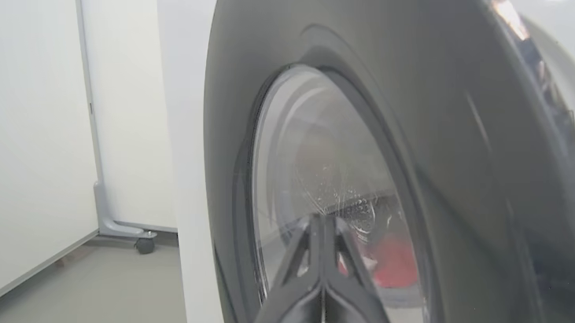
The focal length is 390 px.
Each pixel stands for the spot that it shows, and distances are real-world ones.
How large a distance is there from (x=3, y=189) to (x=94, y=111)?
0.342m

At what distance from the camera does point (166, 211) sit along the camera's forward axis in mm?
1217

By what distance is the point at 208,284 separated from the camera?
0.542 meters

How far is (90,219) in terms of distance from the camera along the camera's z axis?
3.974ft

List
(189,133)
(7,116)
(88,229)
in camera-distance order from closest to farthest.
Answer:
(189,133) → (7,116) → (88,229)

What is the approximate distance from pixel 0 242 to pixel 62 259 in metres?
0.239

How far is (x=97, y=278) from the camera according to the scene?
1.052 meters

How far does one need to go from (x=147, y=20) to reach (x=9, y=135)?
0.439 meters

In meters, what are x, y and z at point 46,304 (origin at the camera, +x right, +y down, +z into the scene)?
(-0.576, 0.344, 0.947)

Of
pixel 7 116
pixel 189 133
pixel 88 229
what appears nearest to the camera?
pixel 189 133

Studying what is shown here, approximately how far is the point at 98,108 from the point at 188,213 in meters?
0.814

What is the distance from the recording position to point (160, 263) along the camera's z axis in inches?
44.41

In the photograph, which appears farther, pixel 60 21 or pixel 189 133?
pixel 60 21

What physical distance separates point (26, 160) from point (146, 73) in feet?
1.212

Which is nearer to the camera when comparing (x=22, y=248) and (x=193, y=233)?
(x=193, y=233)

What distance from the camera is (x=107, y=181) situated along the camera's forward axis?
4.071 ft

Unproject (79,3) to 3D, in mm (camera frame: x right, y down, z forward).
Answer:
(-553, -422, 1106)

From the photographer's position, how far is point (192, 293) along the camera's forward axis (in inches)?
21.84

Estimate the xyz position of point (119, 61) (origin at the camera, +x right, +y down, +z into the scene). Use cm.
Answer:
(-46.3, -27.5, 113.4)

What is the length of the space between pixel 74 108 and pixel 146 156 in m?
0.223

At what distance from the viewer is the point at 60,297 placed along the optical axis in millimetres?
972

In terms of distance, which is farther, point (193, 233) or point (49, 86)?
point (49, 86)

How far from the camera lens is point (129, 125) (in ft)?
3.862
